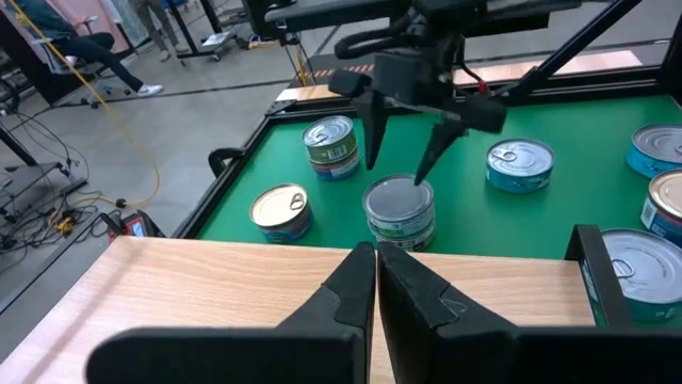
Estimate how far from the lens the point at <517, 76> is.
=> 0.7 m
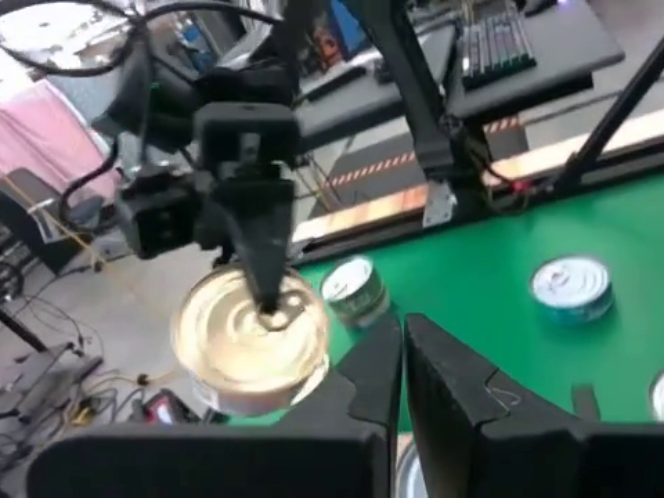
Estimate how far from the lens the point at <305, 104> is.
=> 1.3 m
